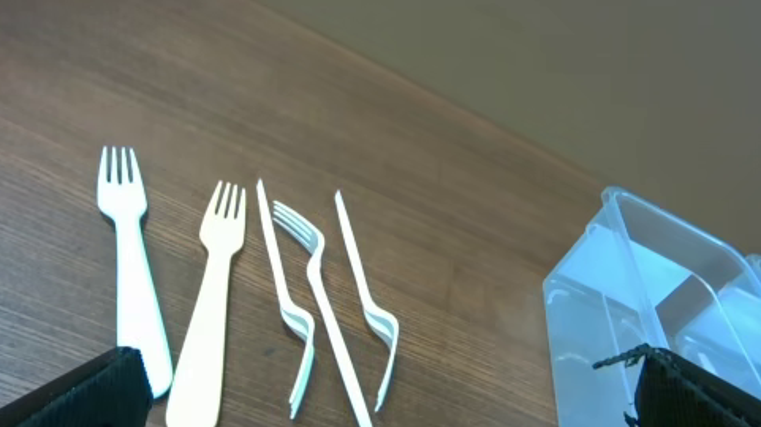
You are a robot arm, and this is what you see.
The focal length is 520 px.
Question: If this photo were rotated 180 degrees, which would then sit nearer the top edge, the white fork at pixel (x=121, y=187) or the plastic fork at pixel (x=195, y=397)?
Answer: The plastic fork.

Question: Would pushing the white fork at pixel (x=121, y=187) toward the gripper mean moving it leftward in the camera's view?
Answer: No.

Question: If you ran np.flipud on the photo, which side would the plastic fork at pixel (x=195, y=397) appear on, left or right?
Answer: Left.

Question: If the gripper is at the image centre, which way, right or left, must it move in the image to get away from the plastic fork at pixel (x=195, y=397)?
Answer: Right.

